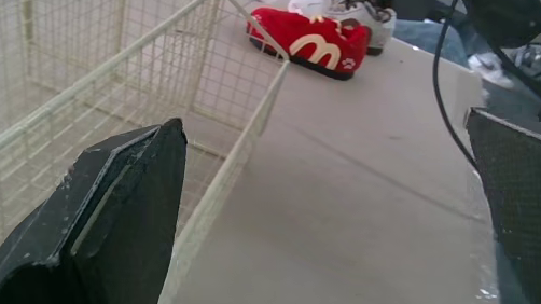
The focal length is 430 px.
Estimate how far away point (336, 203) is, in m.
0.37
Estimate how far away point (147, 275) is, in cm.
7.4
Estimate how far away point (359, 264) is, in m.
0.32
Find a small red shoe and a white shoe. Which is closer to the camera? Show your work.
Small red shoe: at (321, 44), depth: about 54.9 cm
White shoe: at (379, 21), depth: about 65.9 cm
Depths: 54.9 < 65.9
Answer: small red shoe
